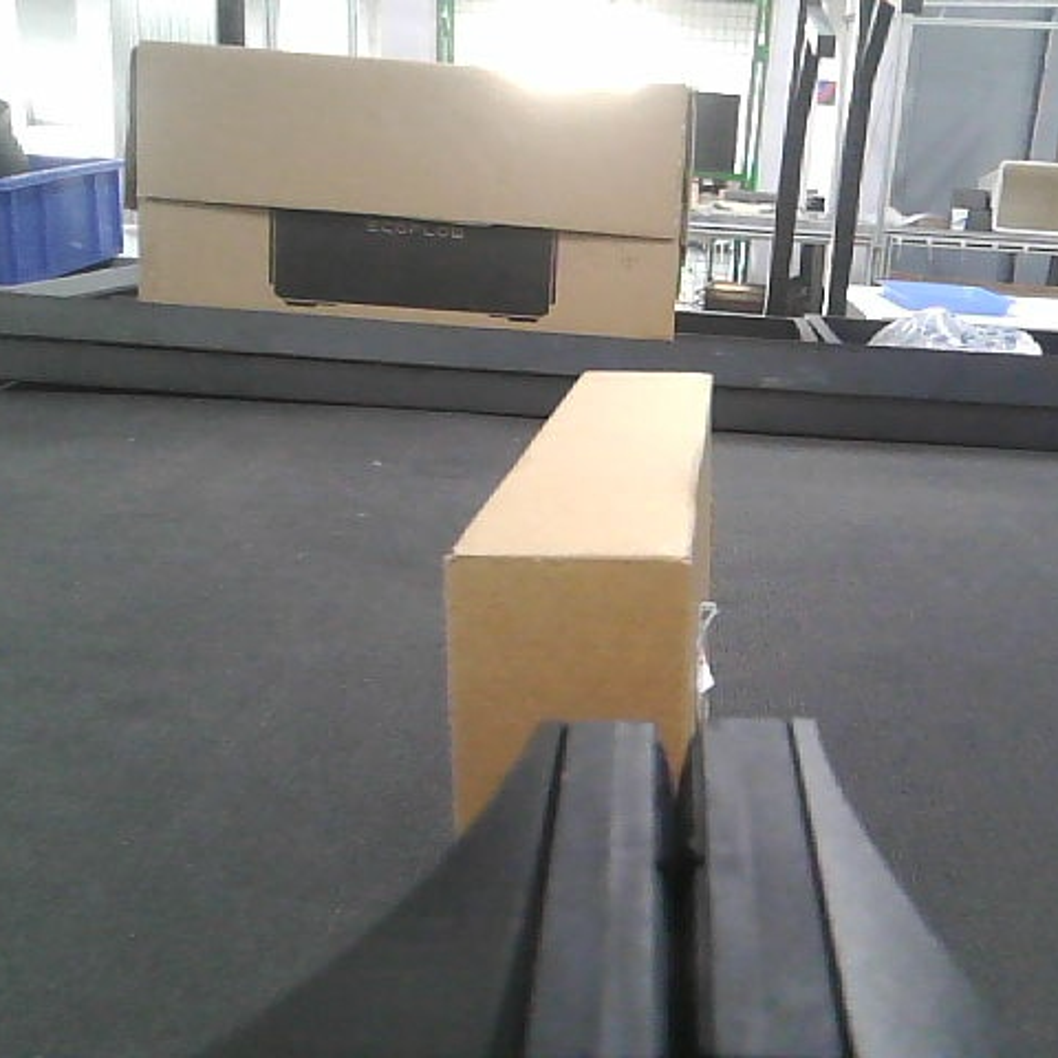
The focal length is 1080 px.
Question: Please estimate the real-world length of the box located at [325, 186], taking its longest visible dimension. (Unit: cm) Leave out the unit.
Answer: 46.9

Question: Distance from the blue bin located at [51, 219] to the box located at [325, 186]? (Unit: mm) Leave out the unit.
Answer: 1003

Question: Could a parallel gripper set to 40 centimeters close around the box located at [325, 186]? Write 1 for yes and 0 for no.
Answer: 1

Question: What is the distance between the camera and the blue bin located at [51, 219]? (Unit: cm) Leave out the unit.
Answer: 167.5

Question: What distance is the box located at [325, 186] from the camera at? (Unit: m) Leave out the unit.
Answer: 0.932

